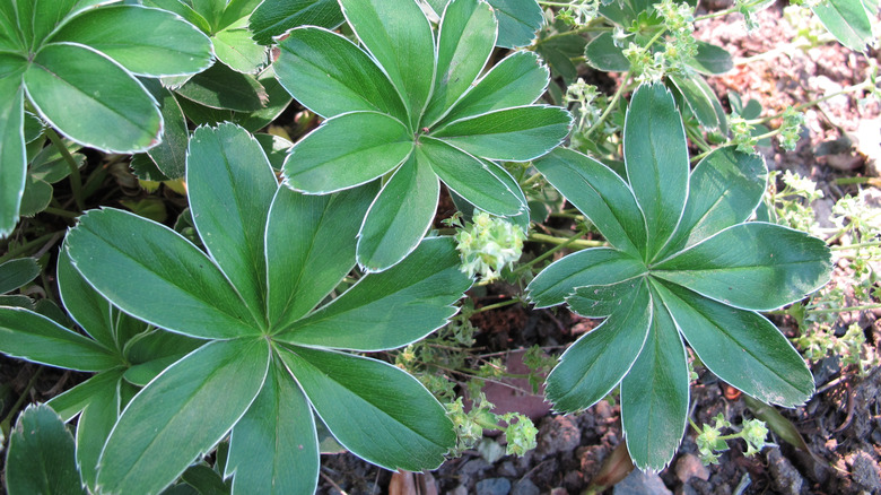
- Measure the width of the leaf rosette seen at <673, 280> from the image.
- 5.6 cm
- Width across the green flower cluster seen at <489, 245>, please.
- 1.1 cm
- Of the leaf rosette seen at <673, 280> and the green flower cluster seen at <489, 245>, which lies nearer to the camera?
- the green flower cluster
